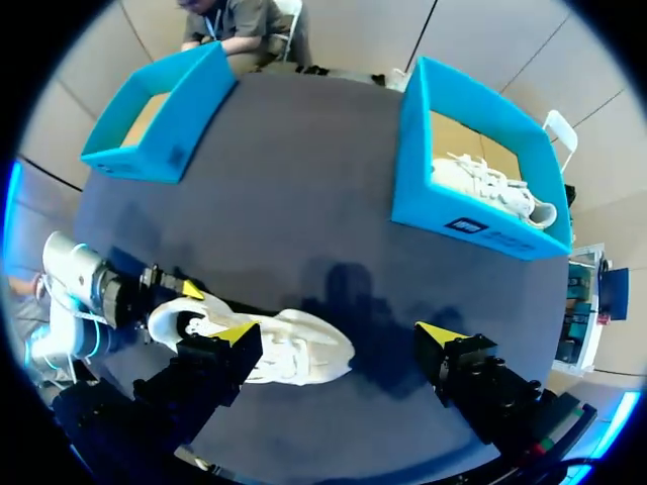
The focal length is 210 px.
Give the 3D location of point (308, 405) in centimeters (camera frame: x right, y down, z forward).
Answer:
(-5.0, 26.7, 28.7)

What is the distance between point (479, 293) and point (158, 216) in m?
0.648

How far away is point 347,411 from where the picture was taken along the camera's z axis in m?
0.290

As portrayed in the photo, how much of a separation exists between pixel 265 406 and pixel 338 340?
0.204 metres

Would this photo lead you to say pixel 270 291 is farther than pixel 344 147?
No

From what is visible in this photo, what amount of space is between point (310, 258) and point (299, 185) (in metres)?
0.122

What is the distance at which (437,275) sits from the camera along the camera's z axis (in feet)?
1.095

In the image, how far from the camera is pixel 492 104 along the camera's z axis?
283 mm

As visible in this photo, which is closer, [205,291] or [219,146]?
[205,291]

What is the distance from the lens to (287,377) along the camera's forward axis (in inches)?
8.43

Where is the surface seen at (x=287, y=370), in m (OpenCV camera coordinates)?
(-0.059, 0.142, 0.214)

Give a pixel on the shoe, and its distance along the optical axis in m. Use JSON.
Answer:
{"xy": [294, 354], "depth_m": 0.220}

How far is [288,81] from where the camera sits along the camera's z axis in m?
0.374

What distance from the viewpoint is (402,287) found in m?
0.327

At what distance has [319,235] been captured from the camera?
328 millimetres

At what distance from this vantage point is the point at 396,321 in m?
0.319

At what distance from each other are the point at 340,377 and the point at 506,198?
1.295 ft
